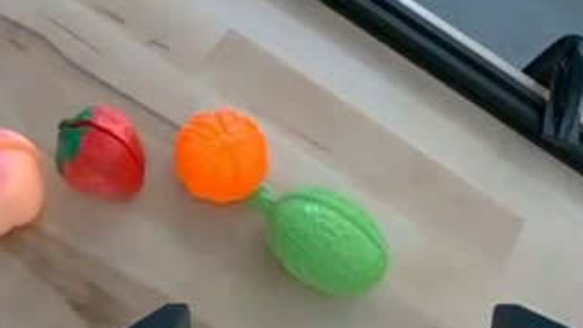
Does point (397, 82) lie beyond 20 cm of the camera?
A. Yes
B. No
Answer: A.
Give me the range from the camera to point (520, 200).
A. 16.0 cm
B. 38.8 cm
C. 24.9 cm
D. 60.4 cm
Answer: B.
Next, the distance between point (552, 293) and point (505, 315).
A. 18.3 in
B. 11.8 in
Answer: B.
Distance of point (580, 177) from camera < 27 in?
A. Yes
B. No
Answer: A.
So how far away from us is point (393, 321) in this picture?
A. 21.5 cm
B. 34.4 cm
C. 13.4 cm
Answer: B.
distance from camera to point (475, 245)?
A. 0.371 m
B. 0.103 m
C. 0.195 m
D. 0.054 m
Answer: A.
